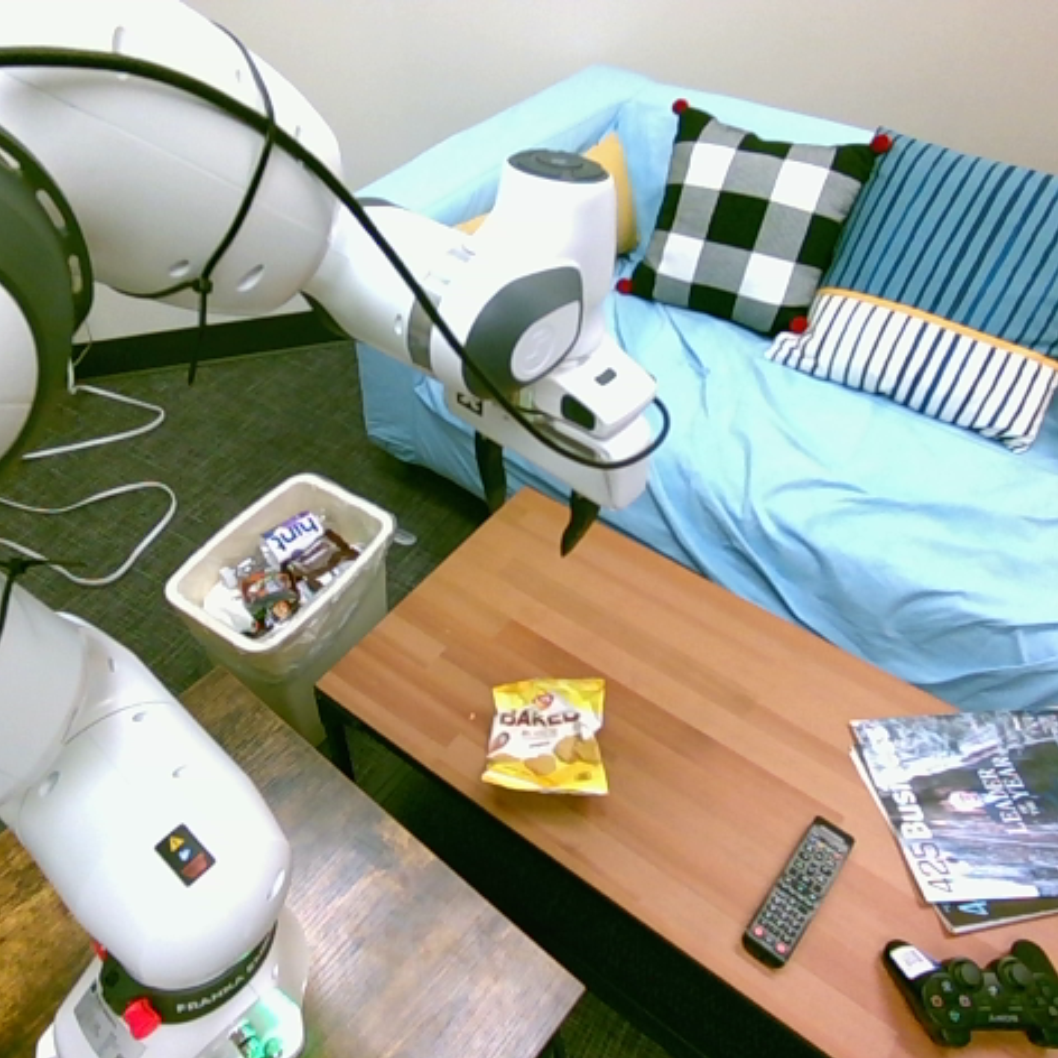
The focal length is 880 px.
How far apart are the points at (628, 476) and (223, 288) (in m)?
0.395
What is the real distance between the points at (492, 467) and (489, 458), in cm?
1.0
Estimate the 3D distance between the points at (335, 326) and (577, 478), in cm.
23.1
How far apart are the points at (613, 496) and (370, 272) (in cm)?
25.8
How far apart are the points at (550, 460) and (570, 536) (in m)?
0.083
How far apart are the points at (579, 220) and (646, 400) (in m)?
0.153
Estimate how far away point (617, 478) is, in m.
0.678
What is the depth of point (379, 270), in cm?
57.6
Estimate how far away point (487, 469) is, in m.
0.818
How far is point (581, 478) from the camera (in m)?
0.714
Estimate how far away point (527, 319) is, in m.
0.545
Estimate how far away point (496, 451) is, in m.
0.793
